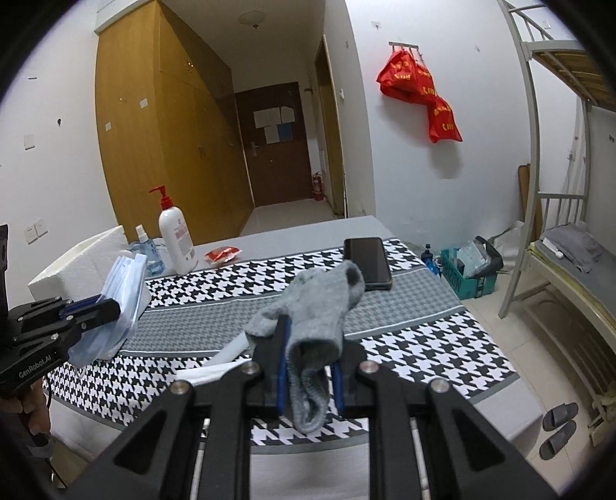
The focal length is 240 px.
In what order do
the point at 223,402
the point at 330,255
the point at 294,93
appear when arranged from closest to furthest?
the point at 223,402 < the point at 330,255 < the point at 294,93

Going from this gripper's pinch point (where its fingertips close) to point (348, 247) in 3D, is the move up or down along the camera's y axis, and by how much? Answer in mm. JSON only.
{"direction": "up", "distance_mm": 64}

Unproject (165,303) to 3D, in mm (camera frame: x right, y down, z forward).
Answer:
(-268, 78, 380)

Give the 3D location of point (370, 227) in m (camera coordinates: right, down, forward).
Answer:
(0.149, -0.083, 0.549)

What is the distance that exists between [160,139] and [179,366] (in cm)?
151.5

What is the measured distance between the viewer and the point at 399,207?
1370 mm

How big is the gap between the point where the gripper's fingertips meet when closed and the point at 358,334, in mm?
159

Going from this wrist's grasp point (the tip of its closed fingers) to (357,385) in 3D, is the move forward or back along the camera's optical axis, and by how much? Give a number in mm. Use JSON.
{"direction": "back", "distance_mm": 60}

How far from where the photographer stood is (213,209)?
207.2 centimetres

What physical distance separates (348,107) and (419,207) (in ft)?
2.873

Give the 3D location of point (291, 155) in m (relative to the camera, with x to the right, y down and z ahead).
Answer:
(-0.283, -1.746, 3.592)

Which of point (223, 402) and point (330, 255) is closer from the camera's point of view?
point (223, 402)

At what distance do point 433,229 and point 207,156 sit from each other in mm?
2075

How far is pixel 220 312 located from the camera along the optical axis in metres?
0.342

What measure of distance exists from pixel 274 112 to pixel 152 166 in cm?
272.1

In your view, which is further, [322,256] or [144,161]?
[144,161]

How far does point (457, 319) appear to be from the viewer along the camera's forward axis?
9.94 inches

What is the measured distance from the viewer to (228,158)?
2709 millimetres

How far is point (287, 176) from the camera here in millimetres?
3757

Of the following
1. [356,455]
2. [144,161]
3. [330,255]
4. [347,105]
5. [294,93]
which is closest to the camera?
[356,455]

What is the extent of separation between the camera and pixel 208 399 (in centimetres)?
6.1

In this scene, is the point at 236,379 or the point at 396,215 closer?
the point at 236,379

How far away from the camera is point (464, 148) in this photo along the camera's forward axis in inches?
46.39

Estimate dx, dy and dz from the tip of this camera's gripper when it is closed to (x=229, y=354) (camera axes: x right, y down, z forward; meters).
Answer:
(-0.094, 0.073, 0.123)

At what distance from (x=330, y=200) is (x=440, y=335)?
3088 millimetres

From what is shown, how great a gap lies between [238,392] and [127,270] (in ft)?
0.662

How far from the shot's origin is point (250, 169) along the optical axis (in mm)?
3650
